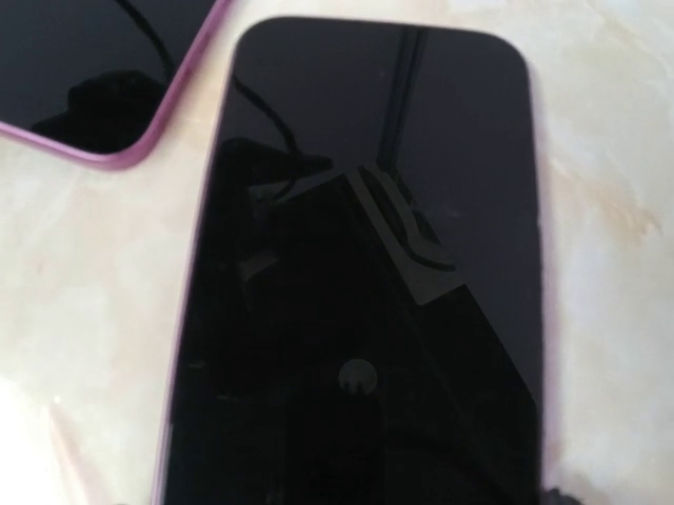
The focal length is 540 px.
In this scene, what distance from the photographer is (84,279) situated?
11.3 centimetres

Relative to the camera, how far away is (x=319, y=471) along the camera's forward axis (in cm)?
9.7

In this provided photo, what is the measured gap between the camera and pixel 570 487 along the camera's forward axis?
97 millimetres

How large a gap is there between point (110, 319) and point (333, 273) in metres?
0.049

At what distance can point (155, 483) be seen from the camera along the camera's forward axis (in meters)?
0.100

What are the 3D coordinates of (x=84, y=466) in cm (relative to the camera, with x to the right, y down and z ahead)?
(-5.1, 4.4, 10.1)

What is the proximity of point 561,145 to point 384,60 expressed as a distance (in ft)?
0.153

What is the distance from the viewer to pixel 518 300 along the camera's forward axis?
0.107 meters

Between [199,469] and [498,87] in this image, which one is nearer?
[199,469]

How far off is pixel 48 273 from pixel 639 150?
14.3 cm

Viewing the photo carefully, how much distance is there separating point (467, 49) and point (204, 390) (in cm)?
9.9

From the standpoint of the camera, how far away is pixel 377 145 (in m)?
0.117

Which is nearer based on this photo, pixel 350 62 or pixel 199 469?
pixel 199 469

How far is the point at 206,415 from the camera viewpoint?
10.0 cm

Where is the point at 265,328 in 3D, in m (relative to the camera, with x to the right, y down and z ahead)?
(-0.013, 0.015, 0.105)

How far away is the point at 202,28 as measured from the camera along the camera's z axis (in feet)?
0.413

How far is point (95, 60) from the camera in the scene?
0.391ft

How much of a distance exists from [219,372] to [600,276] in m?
0.083

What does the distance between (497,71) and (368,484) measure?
0.322 ft

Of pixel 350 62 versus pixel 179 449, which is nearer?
pixel 179 449

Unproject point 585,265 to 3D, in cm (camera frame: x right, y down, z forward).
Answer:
(5.5, 0.3, 11.1)
